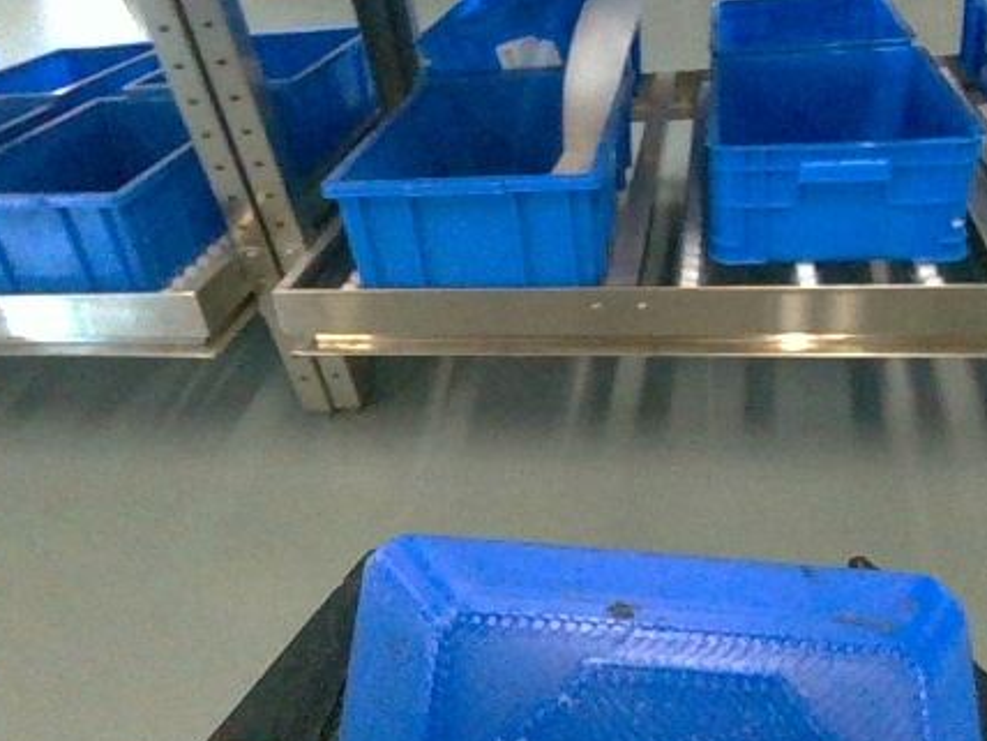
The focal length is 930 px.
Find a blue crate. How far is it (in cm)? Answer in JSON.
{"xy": [863, 125], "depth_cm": 150.2}
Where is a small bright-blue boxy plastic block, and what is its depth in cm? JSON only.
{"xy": [566, 714], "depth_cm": 6.3}
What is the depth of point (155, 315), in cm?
134.0
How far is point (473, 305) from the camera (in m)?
1.22
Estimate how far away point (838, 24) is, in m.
1.82
